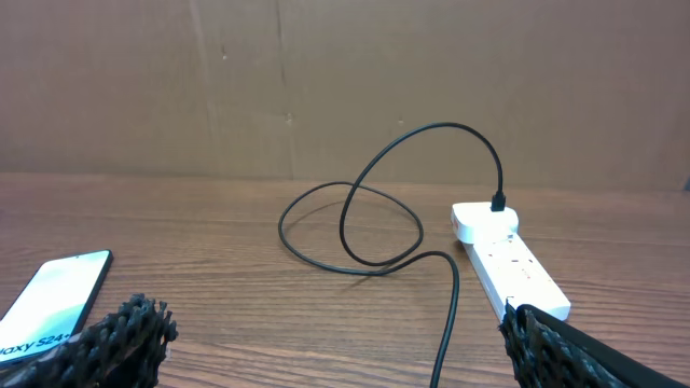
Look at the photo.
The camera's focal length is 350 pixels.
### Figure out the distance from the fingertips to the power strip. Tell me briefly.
12.2 inches from the fingertips.

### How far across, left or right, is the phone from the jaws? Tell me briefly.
11.5 inches left, roughly.

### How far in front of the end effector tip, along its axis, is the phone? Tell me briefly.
Estimated 7.4 inches.

